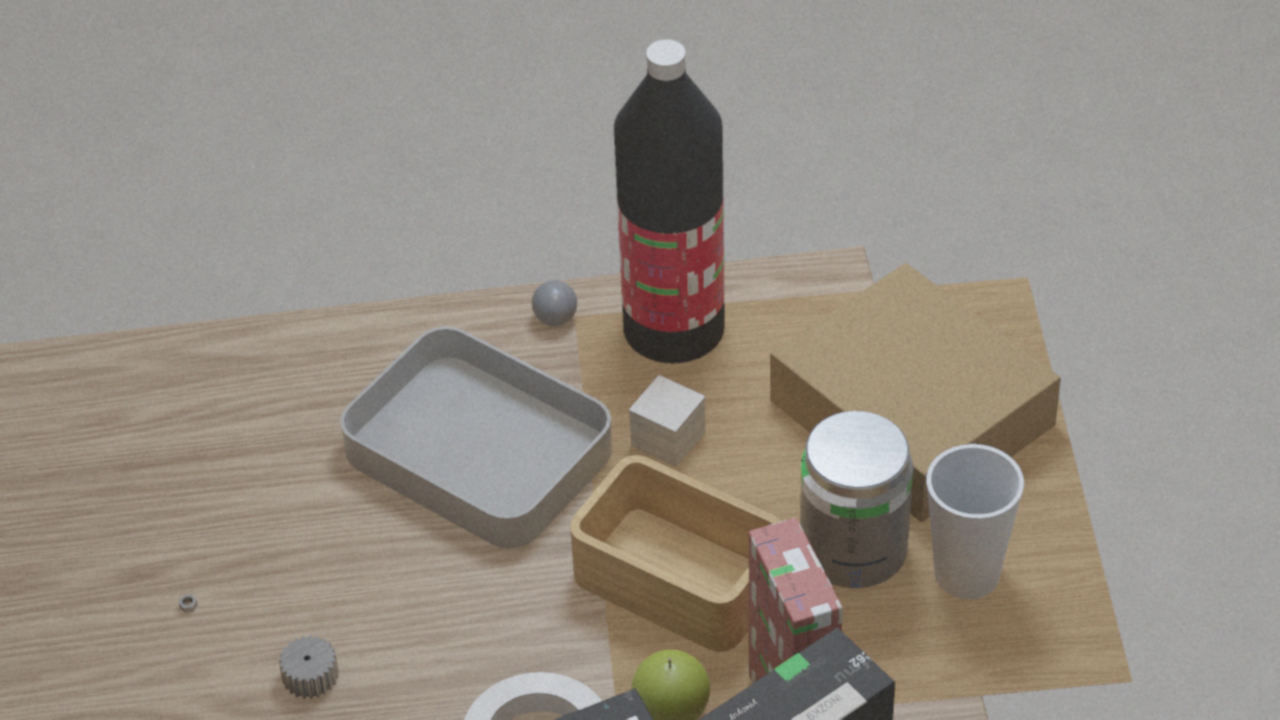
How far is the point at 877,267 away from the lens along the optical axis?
3536mm

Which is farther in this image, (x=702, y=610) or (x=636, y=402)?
(x=636, y=402)

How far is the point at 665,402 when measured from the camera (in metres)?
2.367

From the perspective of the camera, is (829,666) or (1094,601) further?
(1094,601)

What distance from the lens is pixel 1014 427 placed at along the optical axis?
2347 millimetres

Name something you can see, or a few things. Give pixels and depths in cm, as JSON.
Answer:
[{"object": "block", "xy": [667, 421], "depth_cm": 235.3}, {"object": "box", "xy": [786, 597], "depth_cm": 205.9}]

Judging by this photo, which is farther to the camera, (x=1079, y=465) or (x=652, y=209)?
(x=1079, y=465)

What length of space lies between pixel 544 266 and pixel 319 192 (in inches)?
12.62

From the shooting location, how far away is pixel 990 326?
94.25 inches

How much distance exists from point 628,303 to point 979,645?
428 millimetres

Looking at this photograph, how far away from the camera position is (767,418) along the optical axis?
7.913ft

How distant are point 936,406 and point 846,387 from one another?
0.246 feet

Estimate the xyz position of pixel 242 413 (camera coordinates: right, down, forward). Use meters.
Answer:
(-0.335, 0.045, 2.433)

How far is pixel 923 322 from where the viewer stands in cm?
239.9

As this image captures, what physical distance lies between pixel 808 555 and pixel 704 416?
12.76 inches

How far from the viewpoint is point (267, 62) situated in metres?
3.828

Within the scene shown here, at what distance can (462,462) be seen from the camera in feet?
7.823

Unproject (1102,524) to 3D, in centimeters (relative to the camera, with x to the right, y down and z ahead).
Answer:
(52.0, 18.5, 325.0)
